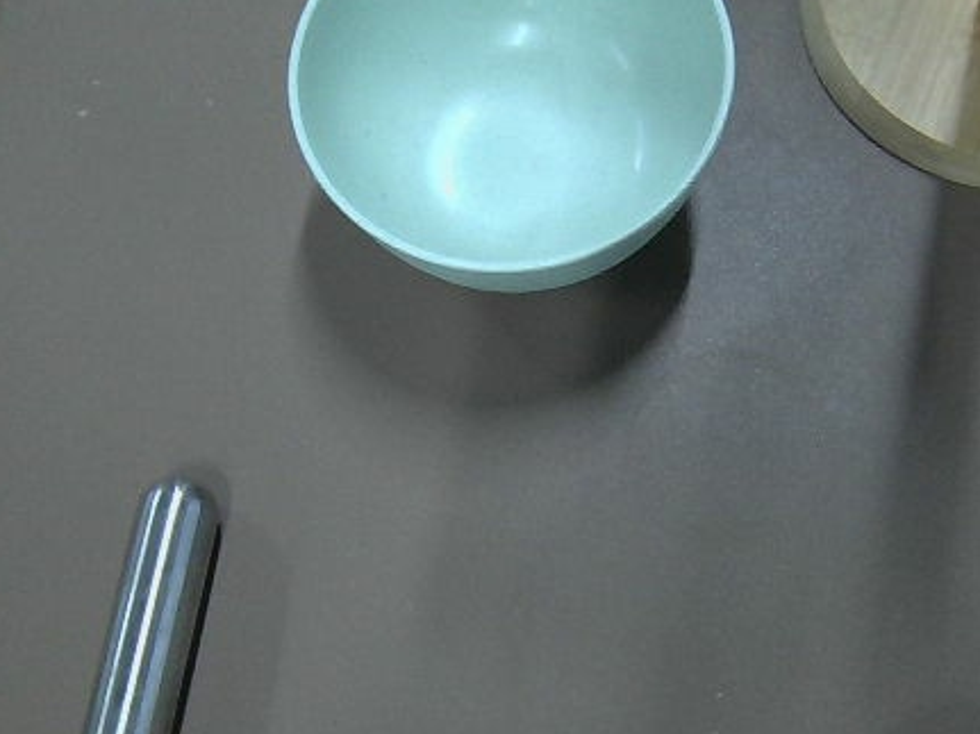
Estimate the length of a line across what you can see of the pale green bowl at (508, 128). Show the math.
Real span ≈ 12.5 cm
Edges: (296, 132), (719, 132)
Apparent span = 719 - 296 = 423 px
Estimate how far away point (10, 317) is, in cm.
36.6
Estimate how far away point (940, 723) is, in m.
0.32
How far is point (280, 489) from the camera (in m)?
0.35
